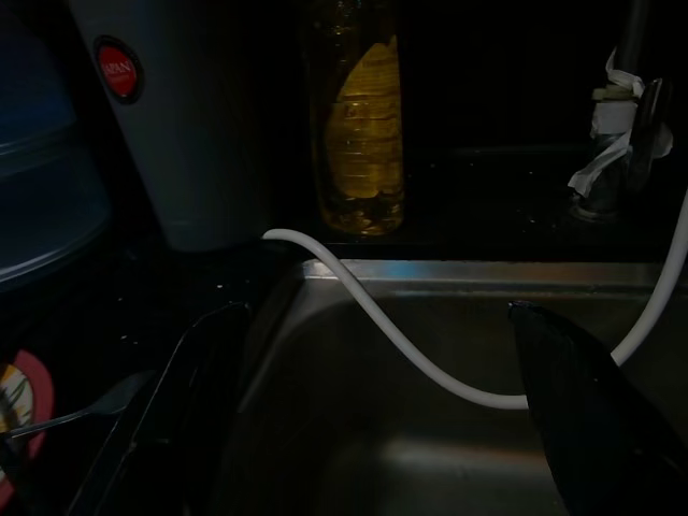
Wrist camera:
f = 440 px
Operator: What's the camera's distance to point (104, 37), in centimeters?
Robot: Looks like 32.7 cm.
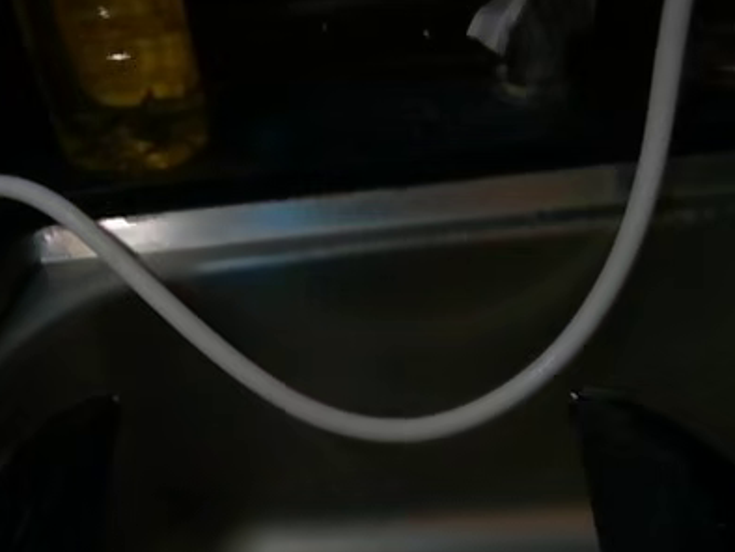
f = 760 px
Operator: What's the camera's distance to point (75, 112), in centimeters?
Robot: Looks like 38.8 cm.
